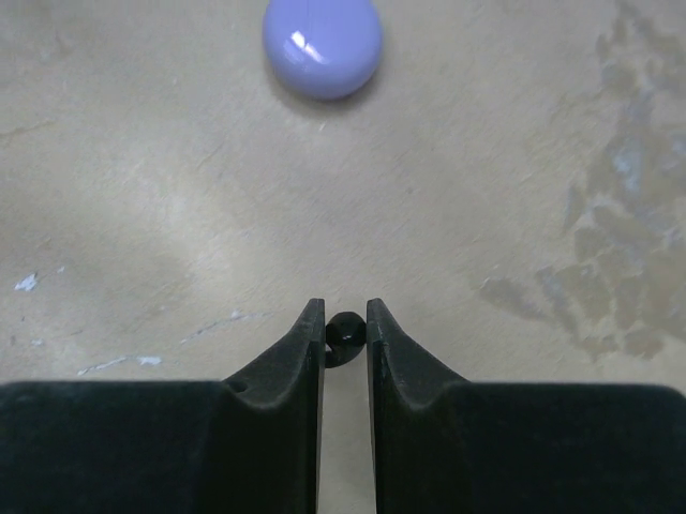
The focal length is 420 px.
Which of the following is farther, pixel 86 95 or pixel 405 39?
pixel 405 39

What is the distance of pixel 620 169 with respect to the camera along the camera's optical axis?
0.657ft

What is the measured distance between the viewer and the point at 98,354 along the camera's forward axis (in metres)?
0.160

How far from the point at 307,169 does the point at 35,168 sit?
10.6 centimetres

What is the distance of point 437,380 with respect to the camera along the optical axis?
0.254 feet

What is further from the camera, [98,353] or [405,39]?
[405,39]

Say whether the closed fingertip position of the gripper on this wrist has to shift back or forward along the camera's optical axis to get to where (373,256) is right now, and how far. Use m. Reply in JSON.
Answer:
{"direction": "forward", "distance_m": 0.029}

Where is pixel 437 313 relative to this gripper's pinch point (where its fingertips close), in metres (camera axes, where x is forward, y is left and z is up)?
(0.031, -0.039, -0.006)

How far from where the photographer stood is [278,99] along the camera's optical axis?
0.179m

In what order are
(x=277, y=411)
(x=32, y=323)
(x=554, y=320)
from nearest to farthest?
(x=277, y=411), (x=32, y=323), (x=554, y=320)

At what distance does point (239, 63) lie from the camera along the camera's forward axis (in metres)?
0.179

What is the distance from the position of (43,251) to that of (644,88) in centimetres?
28.1

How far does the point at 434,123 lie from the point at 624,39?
0.112 m

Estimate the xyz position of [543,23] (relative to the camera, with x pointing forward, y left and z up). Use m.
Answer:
(0.202, -0.094, 0.117)

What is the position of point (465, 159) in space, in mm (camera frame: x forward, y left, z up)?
(189, -52, 47)

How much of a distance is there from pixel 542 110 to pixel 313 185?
0.115 metres

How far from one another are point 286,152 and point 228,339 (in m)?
0.081

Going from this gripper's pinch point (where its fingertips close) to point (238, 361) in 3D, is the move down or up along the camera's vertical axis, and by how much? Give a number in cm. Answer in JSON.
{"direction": "down", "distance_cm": 2.3}

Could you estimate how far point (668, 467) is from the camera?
3.1cm

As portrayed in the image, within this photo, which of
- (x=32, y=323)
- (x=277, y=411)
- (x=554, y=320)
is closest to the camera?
(x=277, y=411)

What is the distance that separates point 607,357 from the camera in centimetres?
19.0

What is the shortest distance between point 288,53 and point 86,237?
10.7cm

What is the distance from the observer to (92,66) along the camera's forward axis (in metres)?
0.170

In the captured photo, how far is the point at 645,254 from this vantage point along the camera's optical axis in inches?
7.79

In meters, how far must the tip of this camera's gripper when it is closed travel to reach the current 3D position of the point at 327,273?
0.029

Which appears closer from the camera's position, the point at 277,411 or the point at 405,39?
the point at 277,411

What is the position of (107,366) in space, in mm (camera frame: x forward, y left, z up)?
(160, 93, -40)
